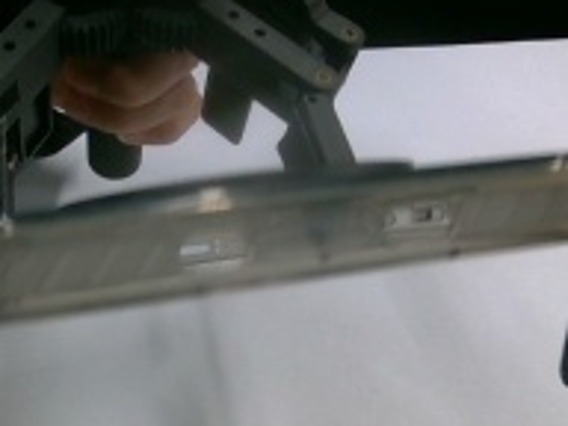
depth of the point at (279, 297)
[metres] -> Its depth is about 0.296 m.
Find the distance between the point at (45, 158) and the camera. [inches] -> Its depth is about 14.6 in.
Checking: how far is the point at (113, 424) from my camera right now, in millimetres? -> Looks like 236 mm.
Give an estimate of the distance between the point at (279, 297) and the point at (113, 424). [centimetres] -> It comes to 9.5 cm.
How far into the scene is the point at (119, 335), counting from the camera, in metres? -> Approximately 0.271 m.
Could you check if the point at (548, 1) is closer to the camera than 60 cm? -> No.
